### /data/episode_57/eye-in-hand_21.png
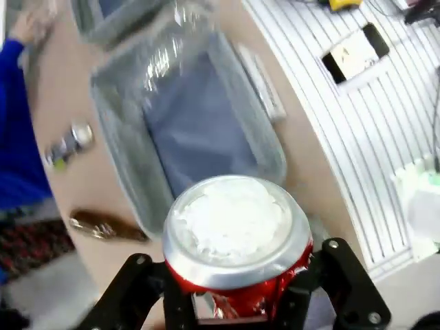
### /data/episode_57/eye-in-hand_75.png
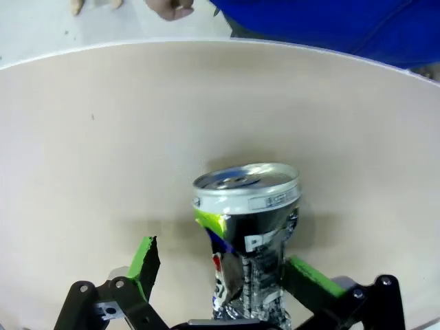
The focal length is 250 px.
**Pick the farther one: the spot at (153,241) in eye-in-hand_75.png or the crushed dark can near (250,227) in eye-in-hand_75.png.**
the spot at (153,241) in eye-in-hand_75.png

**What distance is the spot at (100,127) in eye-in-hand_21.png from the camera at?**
341 mm

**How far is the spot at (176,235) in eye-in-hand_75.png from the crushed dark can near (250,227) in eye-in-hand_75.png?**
80 mm

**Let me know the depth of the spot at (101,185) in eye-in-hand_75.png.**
160 mm

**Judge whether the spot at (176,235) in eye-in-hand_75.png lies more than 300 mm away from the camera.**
no

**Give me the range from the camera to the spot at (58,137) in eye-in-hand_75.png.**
153 mm

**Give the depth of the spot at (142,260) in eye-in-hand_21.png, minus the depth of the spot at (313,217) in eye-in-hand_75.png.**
-54 mm

